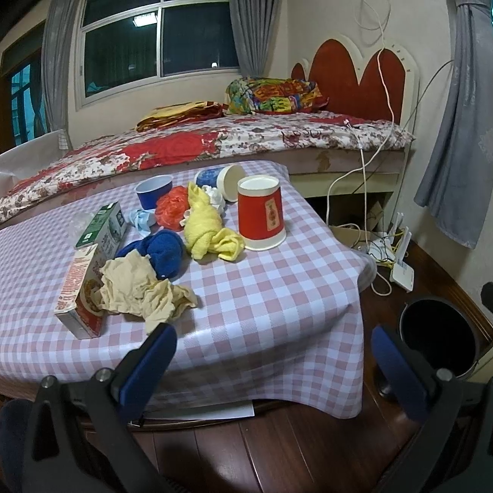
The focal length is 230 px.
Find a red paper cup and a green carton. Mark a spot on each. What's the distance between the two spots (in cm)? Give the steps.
Red paper cup: at (261, 216), depth ≈ 28.1 cm
Green carton: at (104, 229), depth ≈ 28.0 cm
Gap in the image plane ≈ 23.6 cm
Depth gap = 28.1 - 28.0 = 0.1 cm
Distance = √(gap in the image plane² + depth gap²) = √(23.6² + 0.1²) = 23.6 cm
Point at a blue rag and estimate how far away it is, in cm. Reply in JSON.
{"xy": [163, 252], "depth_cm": 24.9}
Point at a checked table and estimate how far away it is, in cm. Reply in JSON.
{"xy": [264, 303], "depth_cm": 23.5}
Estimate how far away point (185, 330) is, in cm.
21.1
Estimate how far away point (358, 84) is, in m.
0.94
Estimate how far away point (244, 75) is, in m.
1.66
